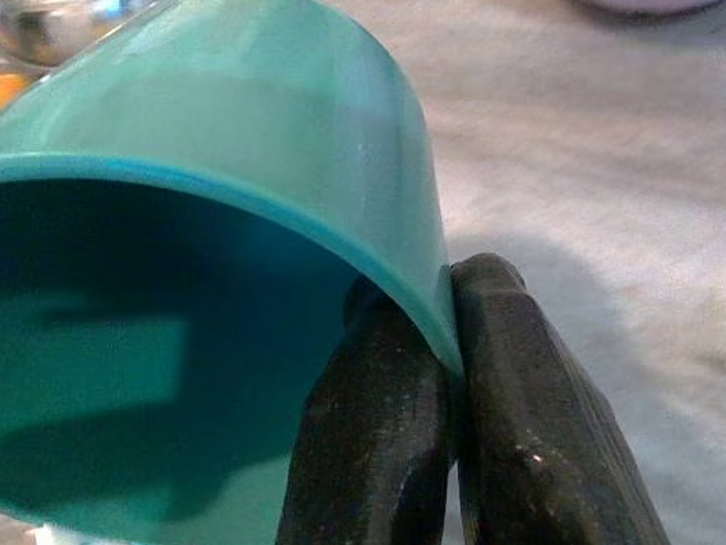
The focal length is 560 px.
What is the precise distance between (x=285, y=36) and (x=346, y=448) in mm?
67

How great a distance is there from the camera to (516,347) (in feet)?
0.212

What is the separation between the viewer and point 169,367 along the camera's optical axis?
125mm

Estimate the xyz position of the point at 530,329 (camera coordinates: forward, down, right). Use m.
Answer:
(0.067, 0.007, 0.020)

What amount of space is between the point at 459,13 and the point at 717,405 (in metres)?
0.220

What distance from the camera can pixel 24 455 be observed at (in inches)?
3.78

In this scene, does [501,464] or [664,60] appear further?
[664,60]

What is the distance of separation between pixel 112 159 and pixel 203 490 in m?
0.073

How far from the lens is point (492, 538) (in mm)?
62

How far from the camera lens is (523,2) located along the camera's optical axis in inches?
10.81

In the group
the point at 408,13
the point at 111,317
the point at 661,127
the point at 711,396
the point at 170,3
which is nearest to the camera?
the point at 170,3

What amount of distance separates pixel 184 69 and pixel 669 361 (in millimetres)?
169

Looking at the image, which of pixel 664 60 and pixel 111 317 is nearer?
pixel 111 317

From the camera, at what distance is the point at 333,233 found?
0.058 m

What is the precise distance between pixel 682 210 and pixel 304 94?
0.576 ft

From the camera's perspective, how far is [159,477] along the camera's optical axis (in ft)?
0.351

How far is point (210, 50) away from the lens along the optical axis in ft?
0.263

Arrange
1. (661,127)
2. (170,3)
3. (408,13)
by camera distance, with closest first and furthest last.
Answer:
1. (170,3)
2. (661,127)
3. (408,13)

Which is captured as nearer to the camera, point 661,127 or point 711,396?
point 711,396

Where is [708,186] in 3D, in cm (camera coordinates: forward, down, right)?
(20.1, -3.3, 13.1)

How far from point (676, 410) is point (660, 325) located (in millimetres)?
28

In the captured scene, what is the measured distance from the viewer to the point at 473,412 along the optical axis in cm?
6.5

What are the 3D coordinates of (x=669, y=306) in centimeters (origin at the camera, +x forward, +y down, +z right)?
(18.3, 1.2, 10.5)
